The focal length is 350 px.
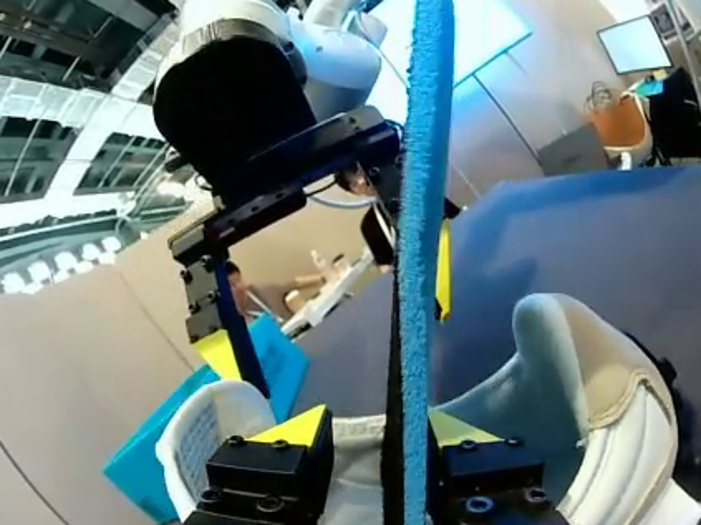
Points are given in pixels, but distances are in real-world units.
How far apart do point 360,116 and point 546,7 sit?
8.503 ft

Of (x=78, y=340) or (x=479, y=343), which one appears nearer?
(x=479, y=343)

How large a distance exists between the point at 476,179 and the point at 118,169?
697.1cm

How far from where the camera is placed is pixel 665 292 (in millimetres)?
178

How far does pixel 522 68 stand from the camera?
1756 mm

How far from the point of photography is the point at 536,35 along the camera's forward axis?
5.563 ft

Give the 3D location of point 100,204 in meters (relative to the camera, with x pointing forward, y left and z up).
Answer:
(5.752, 5.119, 1.215)

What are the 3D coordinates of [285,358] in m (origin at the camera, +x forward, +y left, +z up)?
(0.646, 0.125, -0.182)

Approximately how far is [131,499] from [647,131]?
2.189m

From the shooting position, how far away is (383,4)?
4.936ft

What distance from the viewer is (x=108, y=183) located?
5.862 meters

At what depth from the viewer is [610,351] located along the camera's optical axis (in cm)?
7.8

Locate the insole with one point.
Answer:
[421,166]

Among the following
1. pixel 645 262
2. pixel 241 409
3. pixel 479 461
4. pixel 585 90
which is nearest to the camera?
pixel 479 461

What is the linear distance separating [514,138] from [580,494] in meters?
2.214

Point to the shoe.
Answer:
(605, 399)

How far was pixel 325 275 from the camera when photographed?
2083 mm

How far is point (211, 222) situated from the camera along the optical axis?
177 mm

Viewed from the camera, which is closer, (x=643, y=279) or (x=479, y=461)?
(x=479, y=461)
